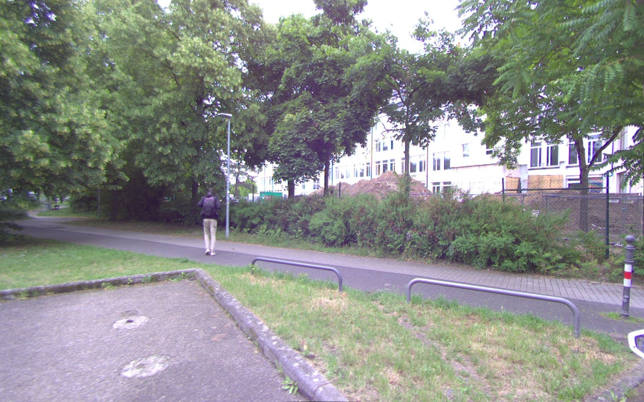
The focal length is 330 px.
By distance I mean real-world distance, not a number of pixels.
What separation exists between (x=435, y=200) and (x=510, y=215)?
1.75 metres

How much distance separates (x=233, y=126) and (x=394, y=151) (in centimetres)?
4595

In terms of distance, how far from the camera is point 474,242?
800cm

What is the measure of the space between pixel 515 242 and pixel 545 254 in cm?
82

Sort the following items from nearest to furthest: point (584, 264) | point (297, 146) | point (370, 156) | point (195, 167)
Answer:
point (584, 264) < point (297, 146) < point (195, 167) < point (370, 156)

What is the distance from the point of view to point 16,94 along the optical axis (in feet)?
29.3

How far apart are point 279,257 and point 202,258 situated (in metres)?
1.88

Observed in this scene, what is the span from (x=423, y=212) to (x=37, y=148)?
33.3 feet

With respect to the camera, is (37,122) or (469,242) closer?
(469,242)

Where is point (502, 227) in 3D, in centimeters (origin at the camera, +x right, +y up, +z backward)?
(416, -55, -773)

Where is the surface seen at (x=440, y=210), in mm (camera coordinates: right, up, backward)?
(3188, -199, -9062)

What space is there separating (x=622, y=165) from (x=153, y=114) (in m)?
15.0

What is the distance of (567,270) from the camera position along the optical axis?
277 inches

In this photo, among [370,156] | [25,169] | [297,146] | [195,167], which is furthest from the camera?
[370,156]

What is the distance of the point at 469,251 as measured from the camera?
805cm

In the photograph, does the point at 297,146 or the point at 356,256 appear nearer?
the point at 356,256

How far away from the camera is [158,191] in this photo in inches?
899

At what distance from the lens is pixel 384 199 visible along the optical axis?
9823 mm

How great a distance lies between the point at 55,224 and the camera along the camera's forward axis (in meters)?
16.8

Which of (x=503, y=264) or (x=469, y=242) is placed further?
(x=469, y=242)

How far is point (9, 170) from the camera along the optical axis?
331 inches

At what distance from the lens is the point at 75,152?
30.8ft

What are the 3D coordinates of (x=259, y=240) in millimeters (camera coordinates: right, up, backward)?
(-2244, -1226, -11315)
